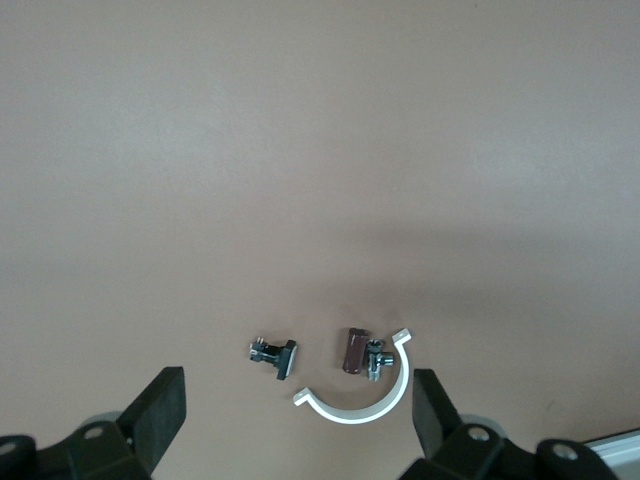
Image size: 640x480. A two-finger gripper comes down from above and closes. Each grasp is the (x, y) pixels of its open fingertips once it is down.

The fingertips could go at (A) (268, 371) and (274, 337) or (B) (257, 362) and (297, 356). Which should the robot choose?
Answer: A

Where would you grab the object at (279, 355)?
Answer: [[245, 343], [296, 369]]

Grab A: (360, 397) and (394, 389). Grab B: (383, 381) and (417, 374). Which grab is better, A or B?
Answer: B

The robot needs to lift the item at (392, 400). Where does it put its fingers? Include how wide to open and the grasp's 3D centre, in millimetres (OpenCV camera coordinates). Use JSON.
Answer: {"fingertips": [[365, 395], [379, 423]], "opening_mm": 53, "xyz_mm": [76, 255, 596]}

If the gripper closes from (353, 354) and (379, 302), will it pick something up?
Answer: No

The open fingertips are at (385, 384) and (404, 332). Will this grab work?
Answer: No

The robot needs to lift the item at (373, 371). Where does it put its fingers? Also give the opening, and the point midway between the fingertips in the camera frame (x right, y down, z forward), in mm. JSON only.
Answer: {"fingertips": [[340, 343], [392, 368]], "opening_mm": 89, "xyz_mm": [65, 168, 581]}

